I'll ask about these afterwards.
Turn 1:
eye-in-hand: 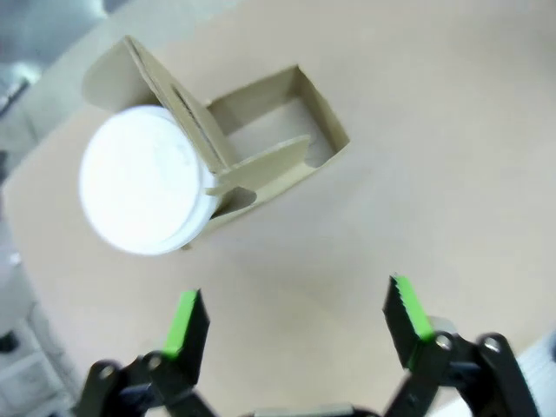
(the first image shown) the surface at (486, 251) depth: 0.328 m
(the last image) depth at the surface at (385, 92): 0.335 m
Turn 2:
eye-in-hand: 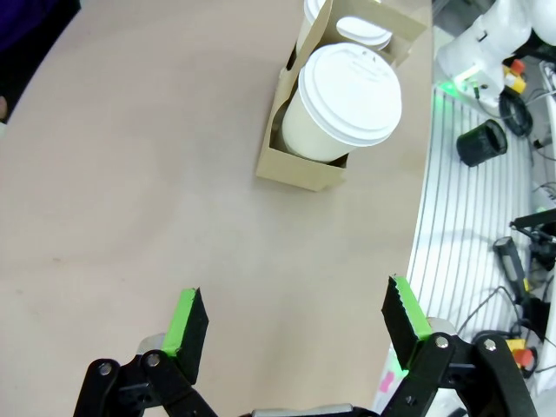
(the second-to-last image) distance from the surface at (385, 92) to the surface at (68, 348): 0.571 m
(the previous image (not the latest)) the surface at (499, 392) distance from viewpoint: 0.063 m
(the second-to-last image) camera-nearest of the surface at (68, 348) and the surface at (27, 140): The surface at (68, 348)
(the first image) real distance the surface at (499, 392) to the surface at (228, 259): 0.315 m
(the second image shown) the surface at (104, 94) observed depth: 0.364 m
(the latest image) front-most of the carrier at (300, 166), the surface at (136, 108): The carrier at (300, 166)
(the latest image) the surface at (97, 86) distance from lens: 0.363 m
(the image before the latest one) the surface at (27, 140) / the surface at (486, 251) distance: 1.981 m
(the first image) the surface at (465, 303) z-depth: 0.332 m
